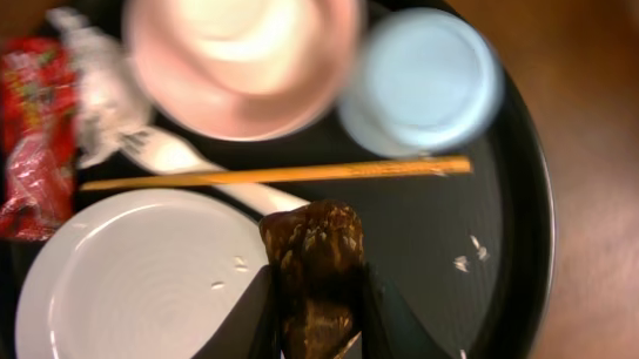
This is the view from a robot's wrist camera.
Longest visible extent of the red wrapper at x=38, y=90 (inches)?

5.1 in.

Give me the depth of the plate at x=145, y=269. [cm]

25.1 cm.

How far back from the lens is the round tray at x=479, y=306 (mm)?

242 mm.

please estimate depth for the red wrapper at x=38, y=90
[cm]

23.0 cm.

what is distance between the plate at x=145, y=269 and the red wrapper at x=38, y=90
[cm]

13.0 cm.

